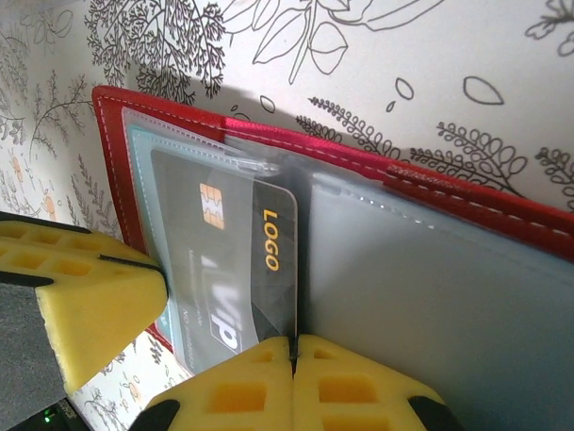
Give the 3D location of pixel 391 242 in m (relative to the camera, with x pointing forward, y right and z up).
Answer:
(0.070, 0.020, -0.005)

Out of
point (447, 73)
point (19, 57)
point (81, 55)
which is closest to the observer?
point (447, 73)

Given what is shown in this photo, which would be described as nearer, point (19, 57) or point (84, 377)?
point (84, 377)

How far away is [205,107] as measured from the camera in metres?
0.105

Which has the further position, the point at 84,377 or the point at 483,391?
the point at 84,377

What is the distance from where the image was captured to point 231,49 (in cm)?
9.3

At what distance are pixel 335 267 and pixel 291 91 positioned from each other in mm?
41

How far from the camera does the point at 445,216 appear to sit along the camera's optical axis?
6.3cm

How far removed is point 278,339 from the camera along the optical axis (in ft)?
0.288

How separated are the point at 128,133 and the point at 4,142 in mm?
212

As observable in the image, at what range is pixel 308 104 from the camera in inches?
3.20

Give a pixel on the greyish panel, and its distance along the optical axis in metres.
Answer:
[436,309], 0.068 metres

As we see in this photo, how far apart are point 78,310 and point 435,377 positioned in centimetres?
9.4

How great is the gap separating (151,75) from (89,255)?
6.3 centimetres

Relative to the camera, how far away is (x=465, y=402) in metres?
0.070

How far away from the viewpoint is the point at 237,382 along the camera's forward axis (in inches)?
2.75

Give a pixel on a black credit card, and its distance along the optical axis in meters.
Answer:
(237, 253), 0.096 meters

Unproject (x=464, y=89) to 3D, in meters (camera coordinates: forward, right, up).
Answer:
(0.060, 0.029, 0.021)

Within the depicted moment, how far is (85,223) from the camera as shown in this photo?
0.193 meters
